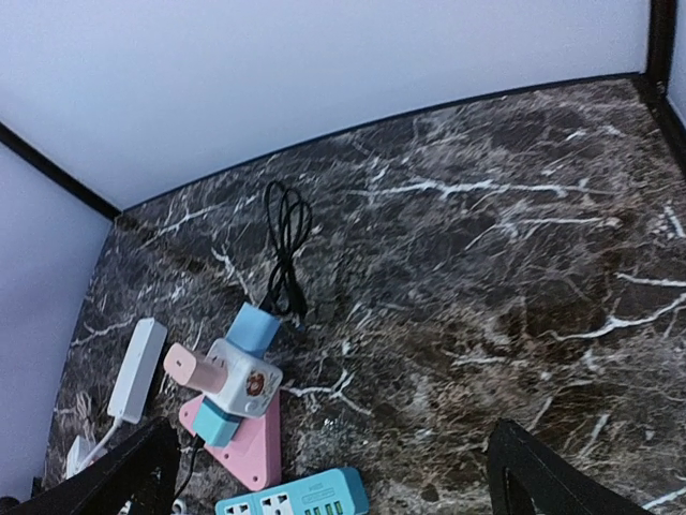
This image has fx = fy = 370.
<question>If the column index for the teal power strip were accidentally copied from the pink plug at (189, 369), would it be too small or too large, with columns numbered left to right?</question>
<answer>Too small.</answer>
<question>If a divider is placed between the teal power strip and the pink plug at (189, 369), on which side of it in the image does the pink plug at (189, 369) end up, left or right?</question>
<answer>Left.</answer>
